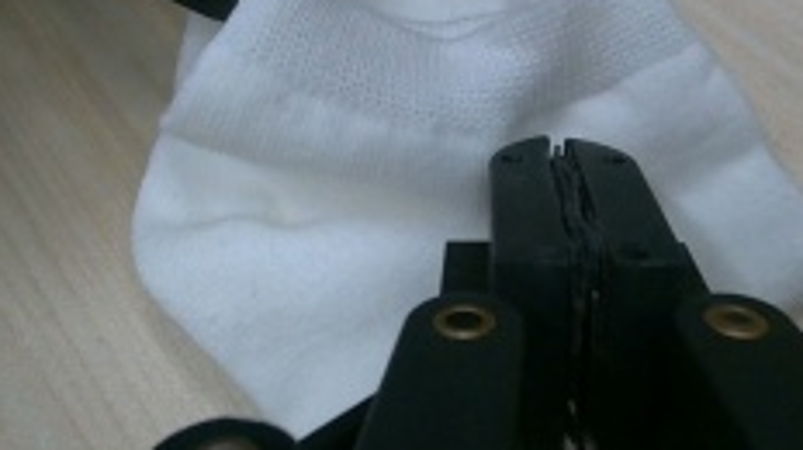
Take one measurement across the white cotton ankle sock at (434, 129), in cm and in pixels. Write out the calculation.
Actual span: about 7.8 cm
Opposite edges: (137, 207), (710, 57)
Apparent span = sqrt((710 - 137)^2 + (207 - 57)^2) = 592 px
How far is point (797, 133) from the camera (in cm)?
12.1
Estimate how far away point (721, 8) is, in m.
0.132
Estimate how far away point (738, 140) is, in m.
0.097
